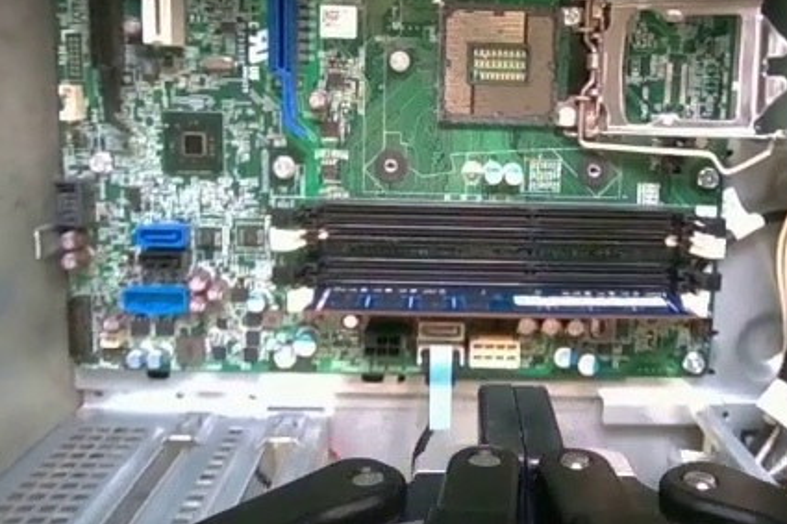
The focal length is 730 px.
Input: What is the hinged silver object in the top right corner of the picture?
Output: It is the open metal frame that holds down a processor.
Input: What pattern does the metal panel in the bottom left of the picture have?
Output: It has rows of small holes punched through it.
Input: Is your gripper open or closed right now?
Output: It is closed.
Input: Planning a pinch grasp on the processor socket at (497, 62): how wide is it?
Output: My estimate is 4.0 centimeters.
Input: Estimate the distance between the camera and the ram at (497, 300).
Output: Roughly 26.0 centimeters from the viewpoint.
